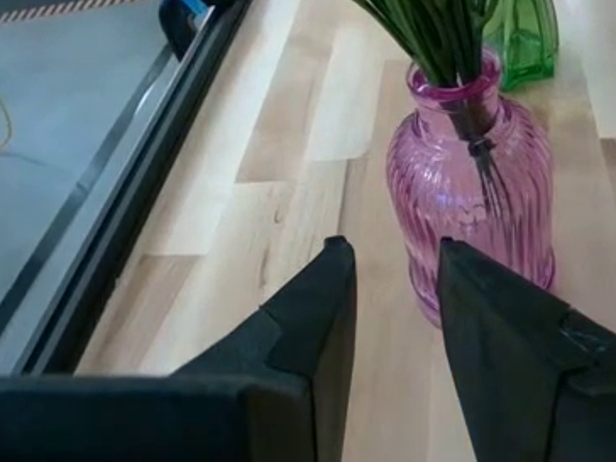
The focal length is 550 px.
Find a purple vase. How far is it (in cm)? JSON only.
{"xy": [469, 151], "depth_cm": 18.7}
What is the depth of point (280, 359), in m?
0.06
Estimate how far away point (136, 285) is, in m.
0.31
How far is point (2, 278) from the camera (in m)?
1.61
